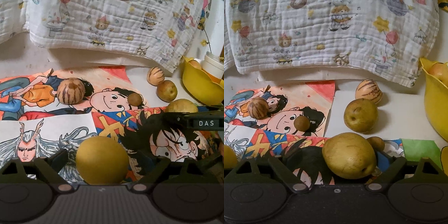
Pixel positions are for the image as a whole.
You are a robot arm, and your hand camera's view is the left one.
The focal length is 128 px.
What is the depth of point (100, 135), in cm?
19.3
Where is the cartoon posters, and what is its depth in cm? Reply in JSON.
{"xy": [36, 127], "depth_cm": 18.4}
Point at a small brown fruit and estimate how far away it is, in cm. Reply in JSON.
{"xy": [135, 99], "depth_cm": 24.7}
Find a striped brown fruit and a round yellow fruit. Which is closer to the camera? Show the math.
Striped brown fruit: pixel (71, 91), depth ≈ 20.9 cm
Round yellow fruit: pixel (102, 161), depth ≈ 11.2 cm
Compare the depths: 11.2 < 20.9
Answer: round yellow fruit
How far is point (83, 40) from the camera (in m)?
0.216
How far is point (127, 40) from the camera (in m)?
0.260
